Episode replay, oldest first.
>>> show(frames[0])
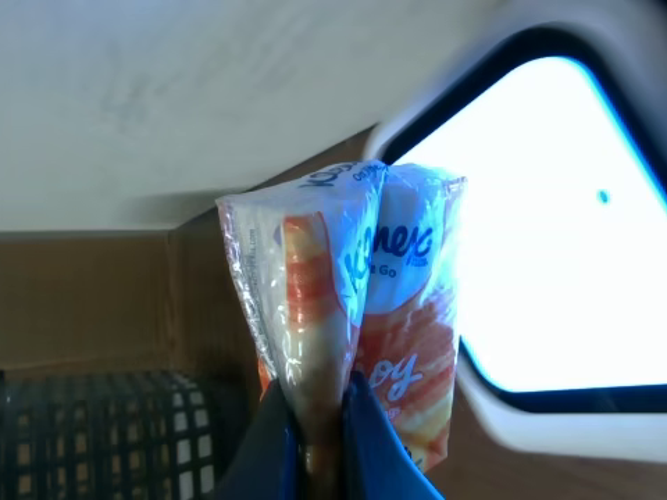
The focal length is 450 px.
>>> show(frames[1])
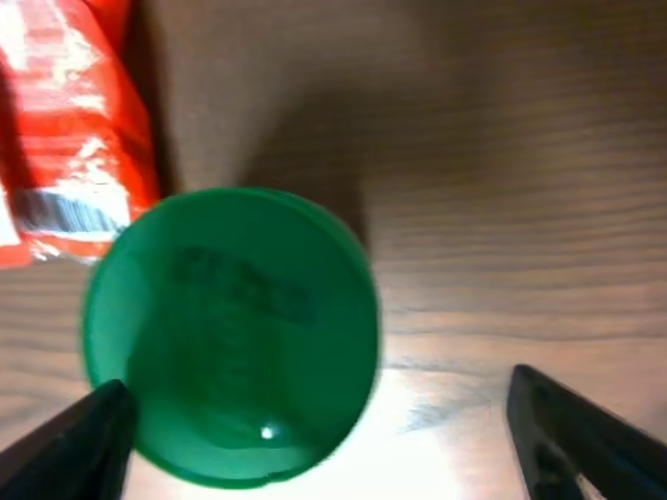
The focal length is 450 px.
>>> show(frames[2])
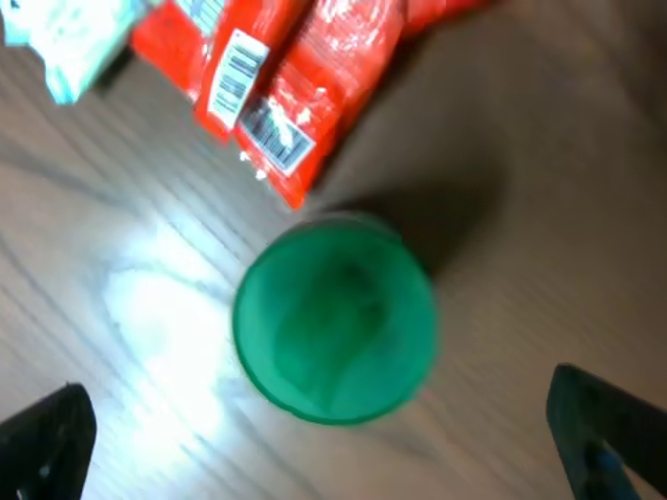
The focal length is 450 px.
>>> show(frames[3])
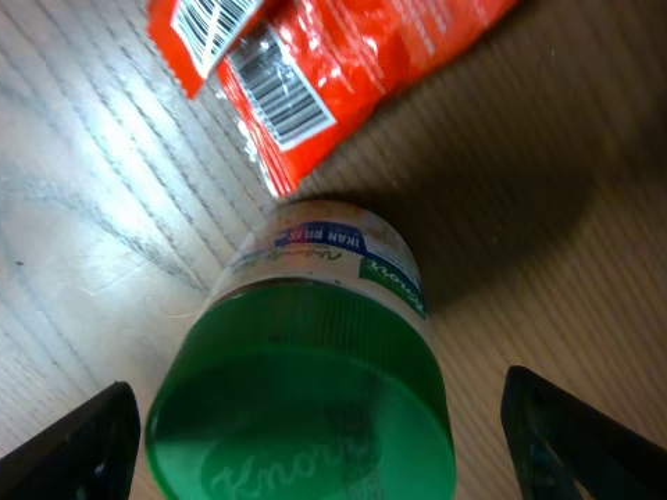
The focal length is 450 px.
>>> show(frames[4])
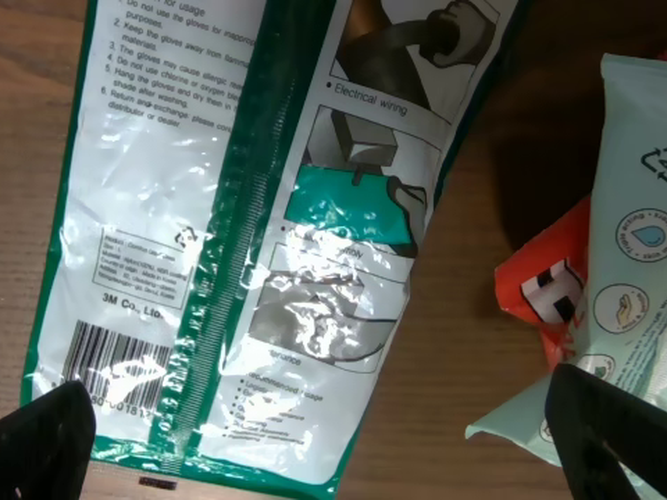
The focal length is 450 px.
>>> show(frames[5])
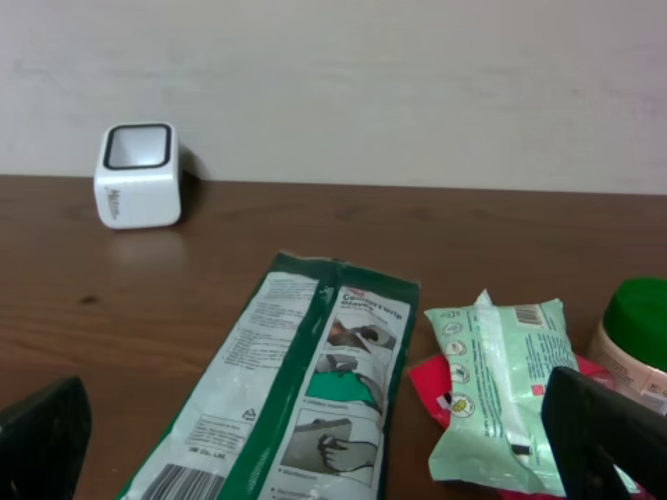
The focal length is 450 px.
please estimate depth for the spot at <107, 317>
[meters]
Approx. 0.364 metres
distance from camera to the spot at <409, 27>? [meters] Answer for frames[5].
Approx. 0.501 metres
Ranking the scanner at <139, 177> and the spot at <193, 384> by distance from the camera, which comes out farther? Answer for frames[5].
The scanner at <139, 177>
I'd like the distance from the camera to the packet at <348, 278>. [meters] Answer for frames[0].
Approx. 0.077 metres
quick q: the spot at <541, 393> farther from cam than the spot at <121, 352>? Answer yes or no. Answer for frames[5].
No
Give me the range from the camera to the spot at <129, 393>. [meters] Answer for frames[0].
Approx. 0.476 metres
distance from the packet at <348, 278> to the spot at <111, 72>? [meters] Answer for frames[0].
Approx. 0.190 metres
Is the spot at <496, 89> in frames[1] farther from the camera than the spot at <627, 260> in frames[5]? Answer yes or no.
No
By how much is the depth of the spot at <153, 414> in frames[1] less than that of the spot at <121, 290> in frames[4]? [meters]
0.067 metres
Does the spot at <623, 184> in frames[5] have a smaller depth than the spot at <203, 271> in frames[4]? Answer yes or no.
No
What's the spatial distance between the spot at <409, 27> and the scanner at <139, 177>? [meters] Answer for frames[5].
Approx. 0.335 metres
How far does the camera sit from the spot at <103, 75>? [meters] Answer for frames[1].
Approx. 0.141 metres
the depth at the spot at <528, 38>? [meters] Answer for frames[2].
Approx. 0.201 metres
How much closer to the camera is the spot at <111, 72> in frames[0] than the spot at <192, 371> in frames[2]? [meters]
0.031 metres
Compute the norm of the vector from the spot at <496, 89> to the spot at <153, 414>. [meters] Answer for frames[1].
Approx. 0.154 metres
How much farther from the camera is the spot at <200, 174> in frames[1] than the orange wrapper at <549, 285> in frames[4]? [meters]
0.032 metres
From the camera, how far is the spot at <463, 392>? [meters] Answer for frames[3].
Approx. 0.187 metres
